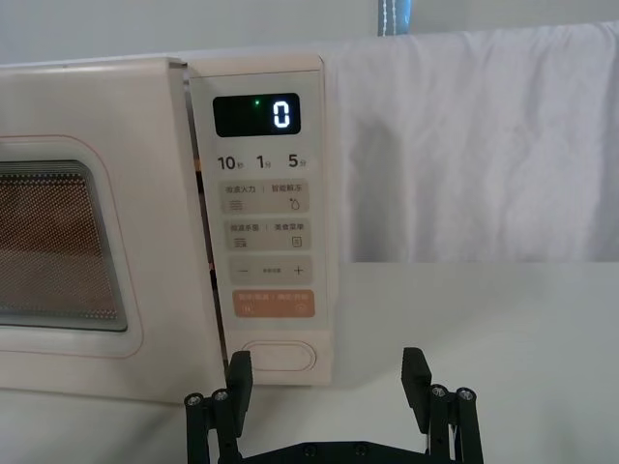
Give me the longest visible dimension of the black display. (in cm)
close to 5.2 centimeters
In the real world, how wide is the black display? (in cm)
Looks like 2.4 centimeters.
